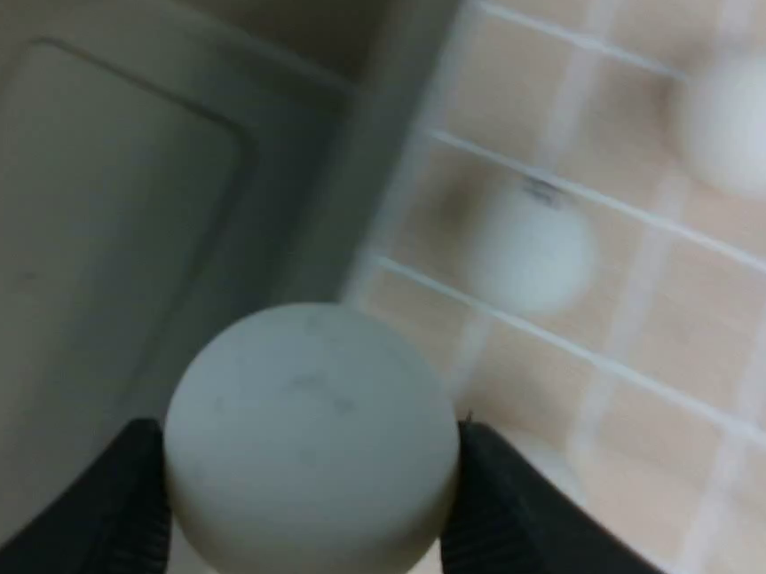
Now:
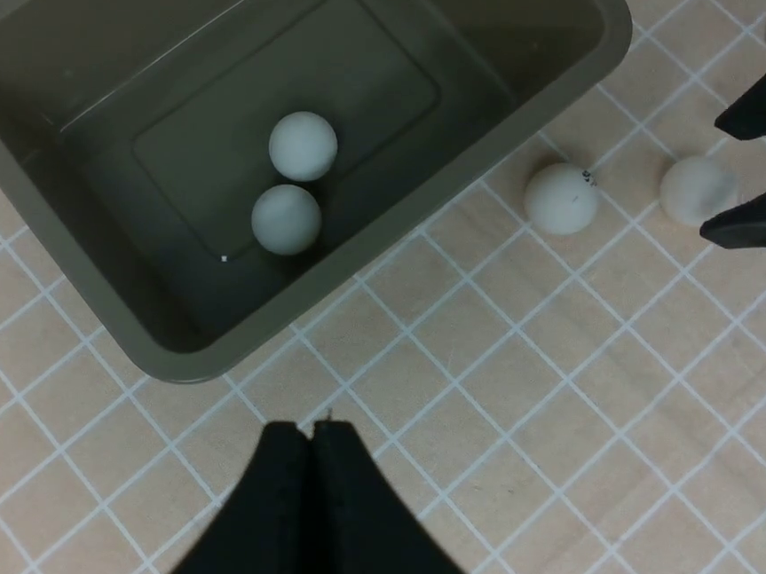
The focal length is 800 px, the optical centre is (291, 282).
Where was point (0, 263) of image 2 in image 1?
out of view
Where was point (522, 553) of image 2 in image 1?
out of view
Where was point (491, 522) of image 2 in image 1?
out of view
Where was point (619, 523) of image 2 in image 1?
out of view
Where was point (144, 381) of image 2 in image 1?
out of view
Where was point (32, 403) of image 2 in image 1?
out of view
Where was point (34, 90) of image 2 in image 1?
out of view
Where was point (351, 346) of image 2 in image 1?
out of view
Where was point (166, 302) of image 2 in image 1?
out of view
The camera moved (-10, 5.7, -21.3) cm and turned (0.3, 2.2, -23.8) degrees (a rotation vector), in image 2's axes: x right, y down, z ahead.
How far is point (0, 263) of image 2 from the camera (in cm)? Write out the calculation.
In image 1: out of view, so can't triangulate
Depth by eye ≈ 47.0 cm
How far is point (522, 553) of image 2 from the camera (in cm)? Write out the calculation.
In image 1: out of view, so can't triangulate
Depth by eye ≈ 42.8 cm
